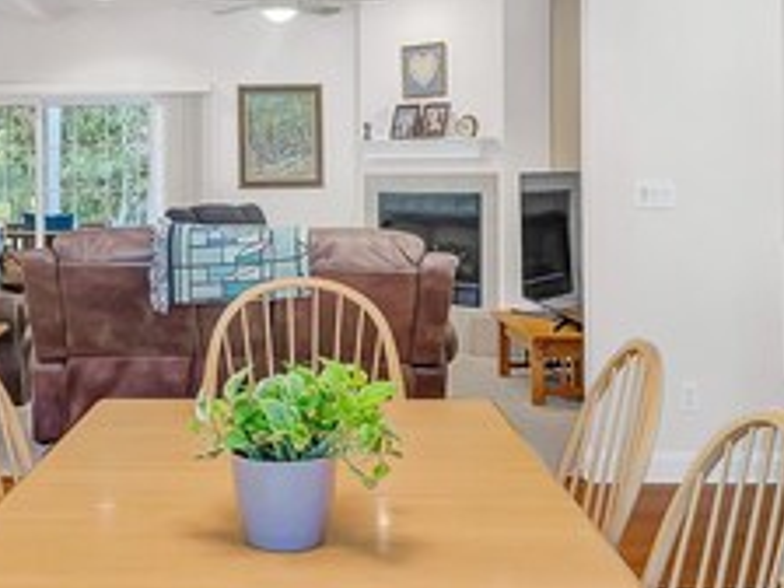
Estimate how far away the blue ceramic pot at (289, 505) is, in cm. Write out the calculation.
Edges: (233, 483), (336, 483)
Real size ~ 13.8 cm
Apparent size = 336 - 233 = 103 px
Focal length ~ 1190 px
Depth = focal length * real size / apparent size = 1190 * 13.8 / 103 = 159.4 cm
